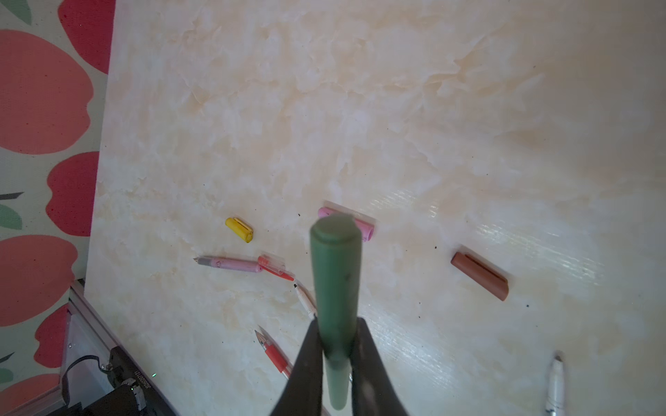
Question: If the white pen at pixel (556, 379) is towed to the left on screen, is it being pulled toward the pink pen at pixel (368, 227)? Answer in JSON.
Answer: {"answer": "yes"}

Question: Held up as a printed transparency and seen from its printed side, which side of the white pen at pixel (556, 379) would the pink pen at pixel (368, 227) be on, left or right? Answer in JSON.
Answer: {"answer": "left"}

